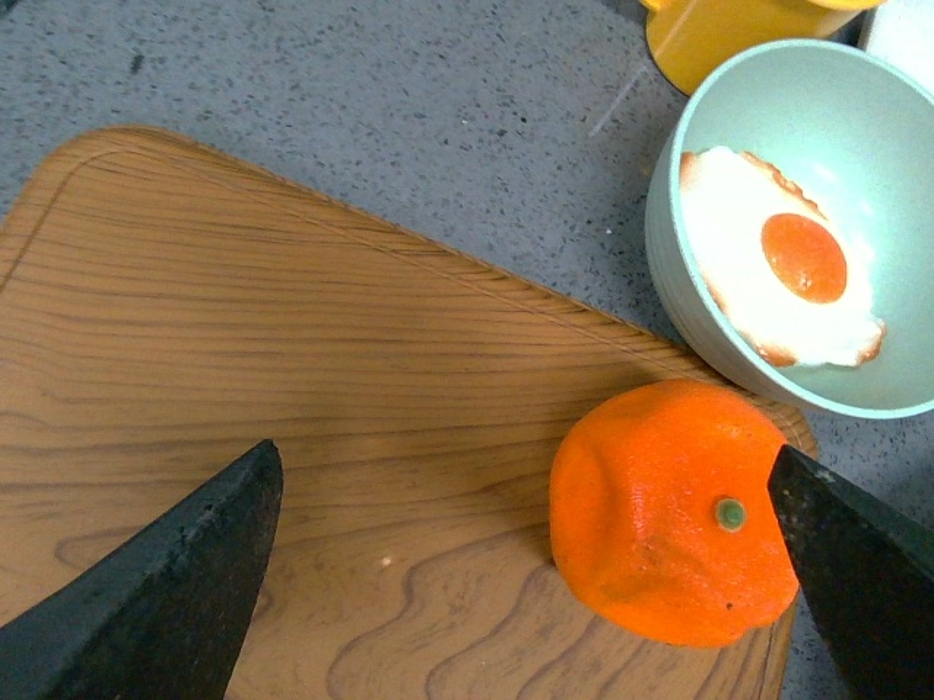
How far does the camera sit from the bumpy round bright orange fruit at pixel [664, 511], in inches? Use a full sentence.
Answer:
The bumpy round bright orange fruit at pixel [664, 511] has a depth from the camera of 5.6 inches.
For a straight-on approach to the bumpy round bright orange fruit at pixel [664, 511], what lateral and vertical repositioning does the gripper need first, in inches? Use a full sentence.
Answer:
The horizontal and vertical correction to target the bumpy round bright orange fruit at pixel [664, 511] is 1.5 inches right and 1.5 inches down.
